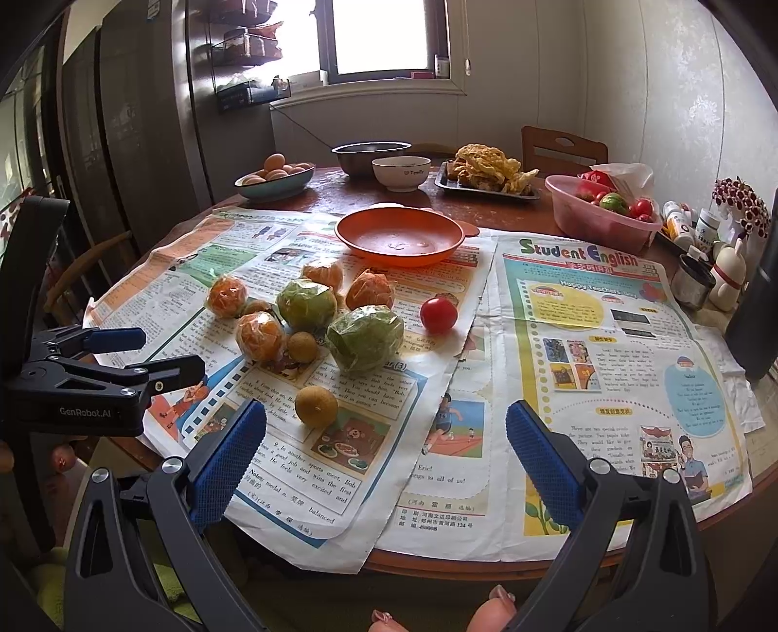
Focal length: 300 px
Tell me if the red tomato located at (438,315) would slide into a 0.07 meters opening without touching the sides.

Yes.

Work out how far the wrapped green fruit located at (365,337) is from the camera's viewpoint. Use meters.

0.186 meters.

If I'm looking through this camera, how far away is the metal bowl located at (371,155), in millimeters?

570 millimeters.

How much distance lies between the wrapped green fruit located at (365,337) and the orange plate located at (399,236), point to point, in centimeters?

22.3 centimeters.

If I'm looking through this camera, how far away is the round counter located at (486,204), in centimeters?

47.5 centimeters.

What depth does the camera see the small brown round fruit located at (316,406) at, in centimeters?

16.7 centimeters.

